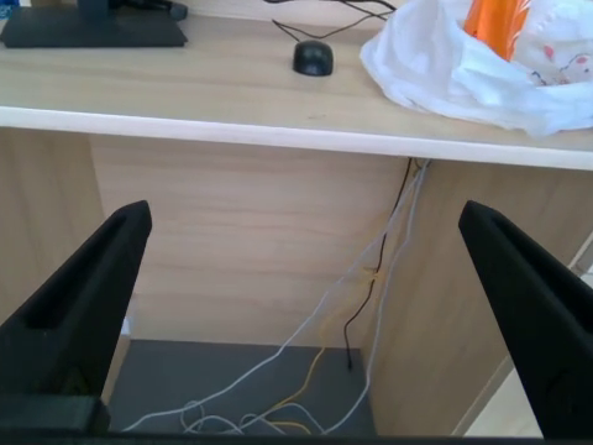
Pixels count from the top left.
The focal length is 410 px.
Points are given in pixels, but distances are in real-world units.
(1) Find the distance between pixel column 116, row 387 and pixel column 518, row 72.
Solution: approx. 47.7 inches
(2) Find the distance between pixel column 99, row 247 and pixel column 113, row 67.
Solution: approx. 17.3 inches
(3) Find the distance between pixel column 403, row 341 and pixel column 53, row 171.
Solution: approx. 33.2 inches
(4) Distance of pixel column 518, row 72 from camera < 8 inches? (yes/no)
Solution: no
